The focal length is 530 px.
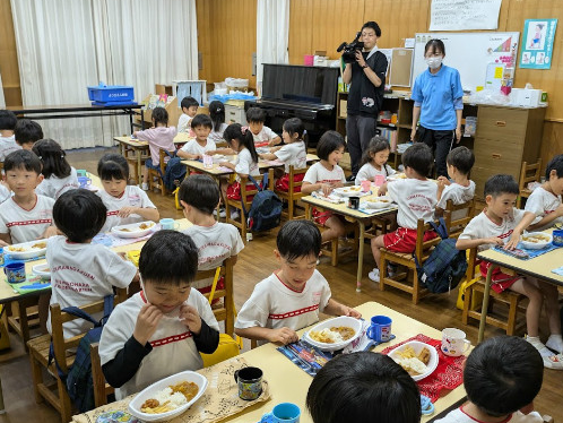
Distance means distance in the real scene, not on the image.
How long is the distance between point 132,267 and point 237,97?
7.71 m

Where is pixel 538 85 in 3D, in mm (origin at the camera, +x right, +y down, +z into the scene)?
(3038, -1486, 6216)

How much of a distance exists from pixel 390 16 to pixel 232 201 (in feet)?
13.5

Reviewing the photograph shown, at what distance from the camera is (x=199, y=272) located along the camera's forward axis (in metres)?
2.60

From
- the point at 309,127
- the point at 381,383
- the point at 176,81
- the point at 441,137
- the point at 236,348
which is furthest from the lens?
the point at 176,81

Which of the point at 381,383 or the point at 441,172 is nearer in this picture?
the point at 381,383

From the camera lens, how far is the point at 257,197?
17.0 ft

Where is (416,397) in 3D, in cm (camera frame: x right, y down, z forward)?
(28, 38, 106)

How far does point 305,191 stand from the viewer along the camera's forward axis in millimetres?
4894

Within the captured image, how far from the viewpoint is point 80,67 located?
984 centimetres

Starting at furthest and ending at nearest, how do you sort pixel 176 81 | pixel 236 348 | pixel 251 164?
pixel 176 81 → pixel 251 164 → pixel 236 348

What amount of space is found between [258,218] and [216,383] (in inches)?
138

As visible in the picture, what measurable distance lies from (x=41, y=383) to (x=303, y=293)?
5.24 ft

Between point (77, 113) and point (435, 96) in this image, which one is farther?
point (77, 113)

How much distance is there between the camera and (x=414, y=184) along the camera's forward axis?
4.01m

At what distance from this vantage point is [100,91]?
28.7 feet

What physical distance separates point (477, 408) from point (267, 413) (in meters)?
0.61

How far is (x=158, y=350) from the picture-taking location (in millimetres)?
1844

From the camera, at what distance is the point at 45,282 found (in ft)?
8.66

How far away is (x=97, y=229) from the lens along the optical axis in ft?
8.27

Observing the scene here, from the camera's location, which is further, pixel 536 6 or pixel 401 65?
pixel 401 65

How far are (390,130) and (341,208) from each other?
3803 millimetres

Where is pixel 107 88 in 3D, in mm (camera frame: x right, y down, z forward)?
(-2812, -1984, 8764)
